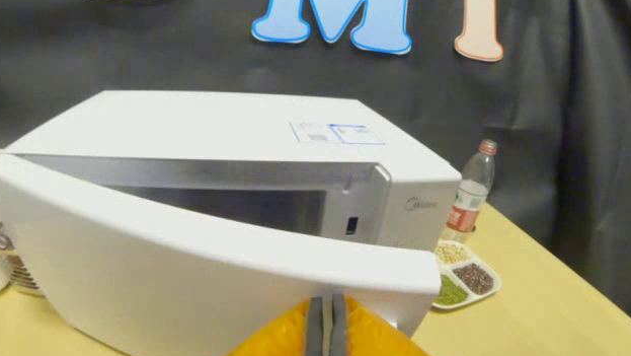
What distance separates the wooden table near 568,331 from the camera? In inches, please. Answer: 13.7 inches.
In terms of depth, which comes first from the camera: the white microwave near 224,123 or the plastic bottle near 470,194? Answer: The white microwave.
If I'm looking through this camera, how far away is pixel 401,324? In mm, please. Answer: 149 millimeters.
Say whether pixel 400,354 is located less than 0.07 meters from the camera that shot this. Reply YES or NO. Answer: NO.
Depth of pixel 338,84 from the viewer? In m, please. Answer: 0.649 meters.
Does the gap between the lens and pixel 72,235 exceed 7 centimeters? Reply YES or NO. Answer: YES.
